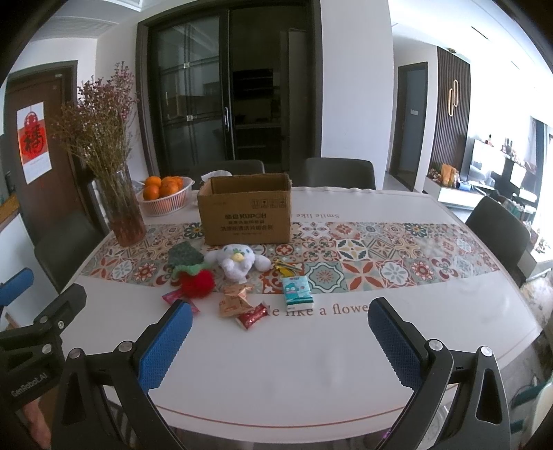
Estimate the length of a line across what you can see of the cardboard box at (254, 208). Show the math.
Real size ≈ 22.7 cm
Opposite edges: (199, 210), (290, 208)
Size in pixels = √((290 − 199)² + (210 − 208)²) = 91 px
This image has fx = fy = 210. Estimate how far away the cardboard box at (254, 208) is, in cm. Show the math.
Depth = focal length × real size / size in pixels = 210 × 22.7 / 91 = 52.4 cm
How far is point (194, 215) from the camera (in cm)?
72.4
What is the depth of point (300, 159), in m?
1.840
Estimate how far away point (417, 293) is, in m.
0.409
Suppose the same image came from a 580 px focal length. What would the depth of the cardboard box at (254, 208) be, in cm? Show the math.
Depth = focal length × real size / size in pixels = 580 × 22.7 / 91 = 144.7 cm
